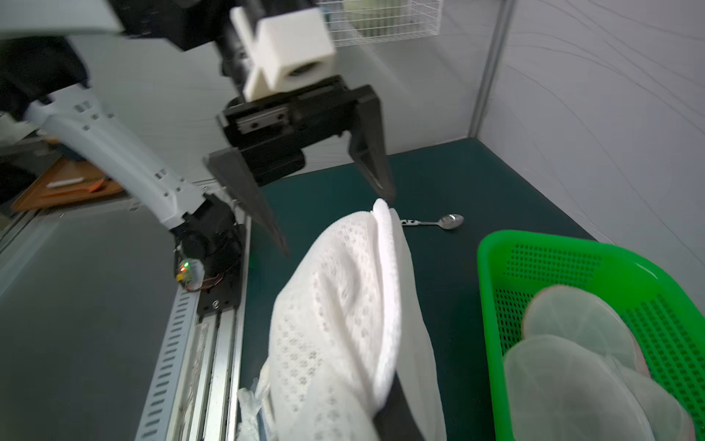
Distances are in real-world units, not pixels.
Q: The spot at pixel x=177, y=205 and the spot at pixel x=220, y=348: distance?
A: roughly 225 mm
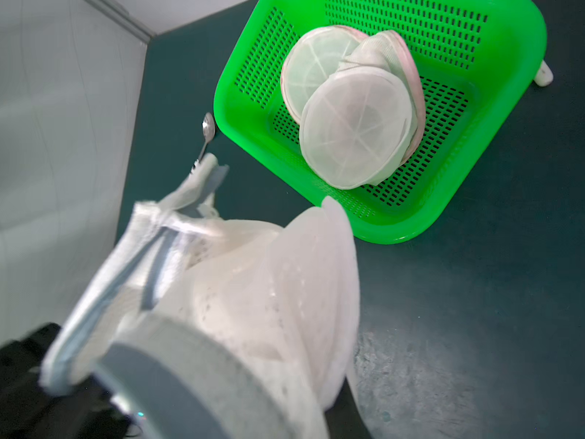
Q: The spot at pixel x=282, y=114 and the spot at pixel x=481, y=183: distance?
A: roughly 330 mm
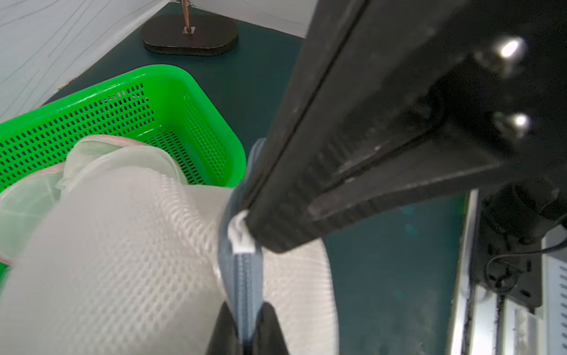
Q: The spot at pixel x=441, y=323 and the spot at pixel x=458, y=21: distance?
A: roughly 402 mm
